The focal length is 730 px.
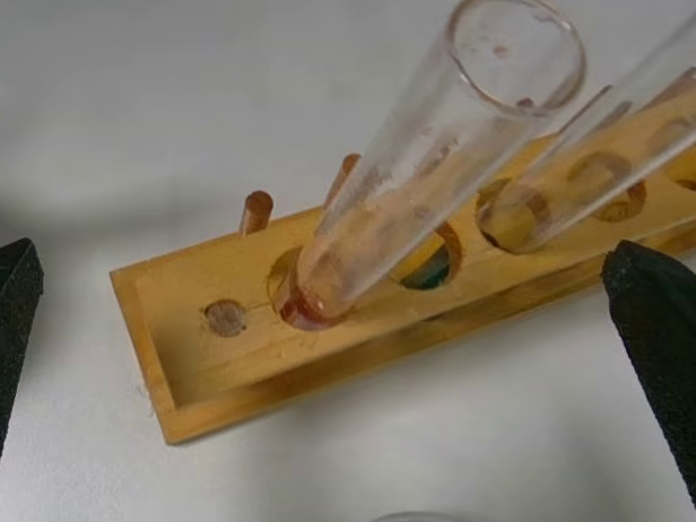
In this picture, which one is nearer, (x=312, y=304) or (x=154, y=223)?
(x=312, y=304)

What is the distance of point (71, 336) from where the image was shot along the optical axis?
253 millimetres

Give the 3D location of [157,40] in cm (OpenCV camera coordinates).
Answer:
(-8.0, -9.2, 29.9)

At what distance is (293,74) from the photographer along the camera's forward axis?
0.307 meters

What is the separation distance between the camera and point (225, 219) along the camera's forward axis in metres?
0.279

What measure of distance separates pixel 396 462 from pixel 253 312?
0.368 feet

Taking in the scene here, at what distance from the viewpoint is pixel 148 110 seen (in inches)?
11.34

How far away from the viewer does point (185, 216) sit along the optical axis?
0.904 ft

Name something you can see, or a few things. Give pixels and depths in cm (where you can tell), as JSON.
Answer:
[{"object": "red-pigment test tube", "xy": [416, 170]}, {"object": "wooden rack", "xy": [678, 212], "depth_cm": 21.9}, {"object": "blue-pigment test tube", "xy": [688, 78], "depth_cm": 13.2}]

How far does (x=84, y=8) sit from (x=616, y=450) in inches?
10.80

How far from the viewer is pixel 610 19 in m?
0.352

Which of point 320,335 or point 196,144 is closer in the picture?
point 320,335

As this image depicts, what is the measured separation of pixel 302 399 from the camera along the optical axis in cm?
25.9

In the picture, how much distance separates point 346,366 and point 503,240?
0.084 meters

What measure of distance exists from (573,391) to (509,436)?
0.033m

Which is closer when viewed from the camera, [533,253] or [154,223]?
[533,253]

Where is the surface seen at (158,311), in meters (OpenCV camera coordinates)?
(-0.045, 0.012, 0.170)

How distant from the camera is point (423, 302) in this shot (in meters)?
0.190
